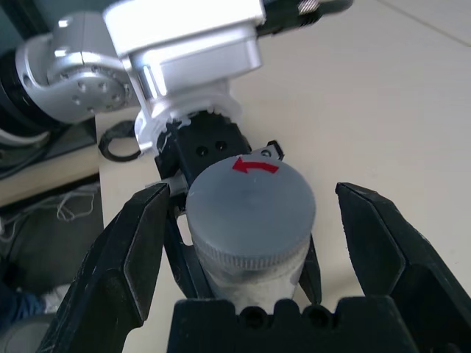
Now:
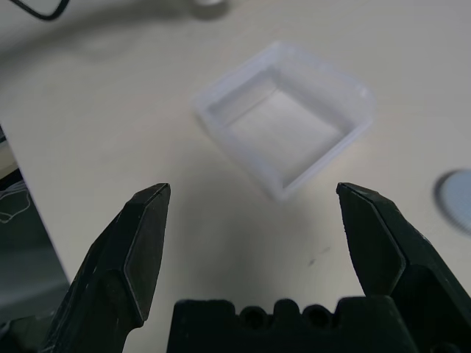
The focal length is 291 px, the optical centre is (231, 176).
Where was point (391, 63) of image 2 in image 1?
out of view
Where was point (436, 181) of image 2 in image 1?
out of view
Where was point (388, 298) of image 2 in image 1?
on the gripper
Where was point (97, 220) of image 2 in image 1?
out of view
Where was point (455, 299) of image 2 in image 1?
on the gripper
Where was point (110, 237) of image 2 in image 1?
on the gripper
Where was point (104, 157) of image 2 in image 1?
hidden
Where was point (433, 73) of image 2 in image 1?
out of view
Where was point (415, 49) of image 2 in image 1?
out of view
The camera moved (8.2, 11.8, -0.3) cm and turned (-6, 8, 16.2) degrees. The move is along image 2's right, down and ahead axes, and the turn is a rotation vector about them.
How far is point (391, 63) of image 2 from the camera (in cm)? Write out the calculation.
Match in image 1: out of view, so can't triangulate
Depth by eye ≈ 23.3 cm
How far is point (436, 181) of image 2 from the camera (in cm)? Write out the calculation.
Match in image 1: out of view, so can't triangulate
Depth by eye ≈ 17.5 cm
